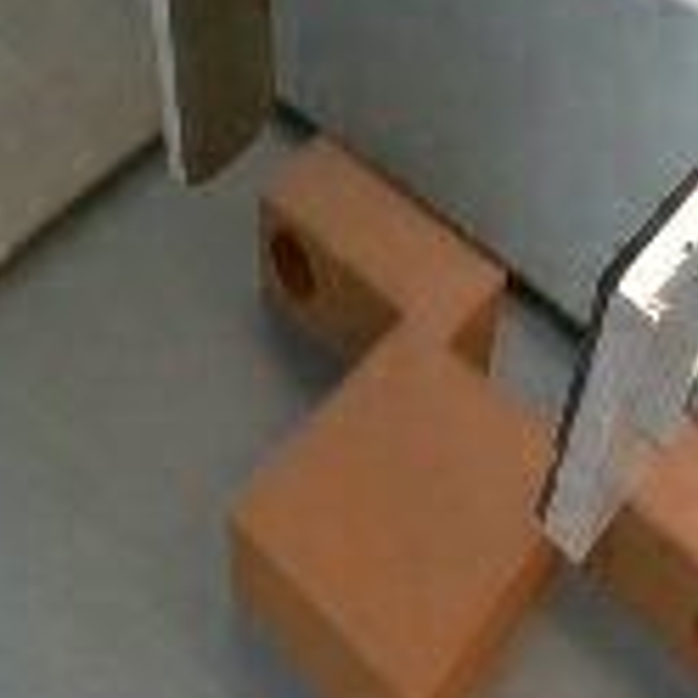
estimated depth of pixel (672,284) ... 111 millimetres
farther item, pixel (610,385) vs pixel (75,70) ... pixel (75,70)
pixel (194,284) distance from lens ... 296 millimetres
